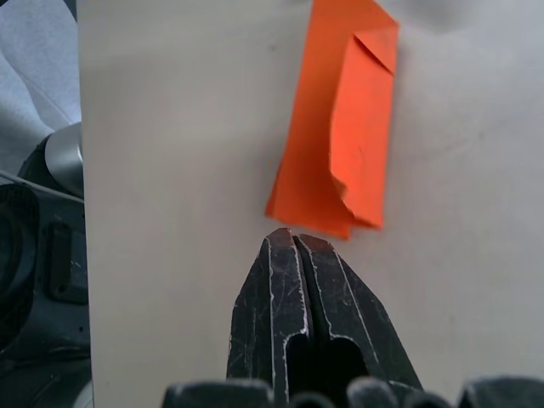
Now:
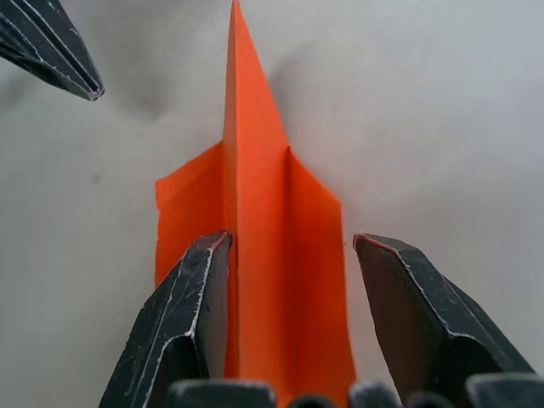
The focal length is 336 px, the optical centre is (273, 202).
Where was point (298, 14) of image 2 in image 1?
out of view
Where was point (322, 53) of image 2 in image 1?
out of view
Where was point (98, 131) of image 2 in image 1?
[294, 15]
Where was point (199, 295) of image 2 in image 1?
on the gripper
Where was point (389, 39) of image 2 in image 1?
out of view
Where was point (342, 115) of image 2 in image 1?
[516, 31]
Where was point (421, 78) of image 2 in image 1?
out of view
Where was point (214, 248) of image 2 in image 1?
on the gripper
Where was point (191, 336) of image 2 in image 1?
on the gripper
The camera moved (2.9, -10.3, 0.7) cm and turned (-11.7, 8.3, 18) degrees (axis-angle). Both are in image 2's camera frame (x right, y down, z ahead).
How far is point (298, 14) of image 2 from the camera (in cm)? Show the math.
Same point in image 1: out of view, so can't triangulate
Depth by eye ≈ 15.1 cm
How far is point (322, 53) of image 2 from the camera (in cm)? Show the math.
Same point in image 1: out of view, so can't triangulate
Depth by eye ≈ 14.6 cm
